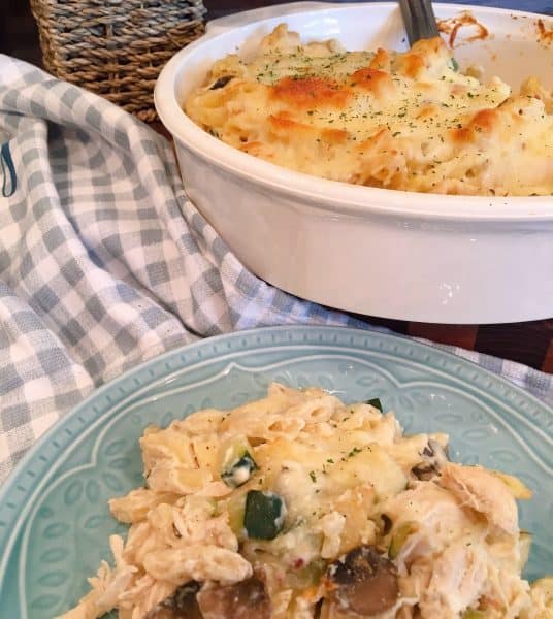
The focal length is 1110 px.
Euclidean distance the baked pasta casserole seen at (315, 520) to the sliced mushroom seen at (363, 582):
2.9 cm
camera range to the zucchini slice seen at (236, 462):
40.2 cm
